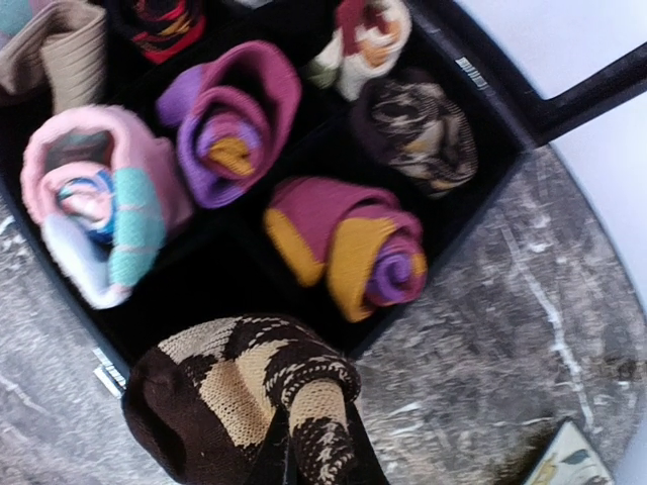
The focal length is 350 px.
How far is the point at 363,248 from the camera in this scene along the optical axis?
13.1cm

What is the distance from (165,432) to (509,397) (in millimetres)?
266

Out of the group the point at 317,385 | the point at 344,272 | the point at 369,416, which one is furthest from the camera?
the point at 369,416

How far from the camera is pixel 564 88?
0.154 metres

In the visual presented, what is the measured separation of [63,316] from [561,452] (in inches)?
17.23

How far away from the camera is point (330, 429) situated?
0.068 m

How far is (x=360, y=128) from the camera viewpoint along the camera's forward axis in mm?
165

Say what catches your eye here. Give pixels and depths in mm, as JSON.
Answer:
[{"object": "rolled brown sock", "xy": [244, 405], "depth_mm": 97}]

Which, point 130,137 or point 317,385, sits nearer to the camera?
point 317,385

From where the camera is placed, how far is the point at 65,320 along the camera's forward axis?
0.590 ft

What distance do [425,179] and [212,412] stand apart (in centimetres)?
15.1

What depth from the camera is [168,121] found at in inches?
6.22

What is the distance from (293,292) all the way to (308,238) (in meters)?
0.028

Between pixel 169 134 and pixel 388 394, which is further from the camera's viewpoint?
pixel 388 394

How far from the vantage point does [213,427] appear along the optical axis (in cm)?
9.8

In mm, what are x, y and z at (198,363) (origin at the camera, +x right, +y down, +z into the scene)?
(-39, 41, 109)

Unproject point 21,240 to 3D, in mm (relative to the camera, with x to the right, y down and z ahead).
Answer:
(-199, -1, 178)

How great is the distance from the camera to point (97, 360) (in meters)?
0.182
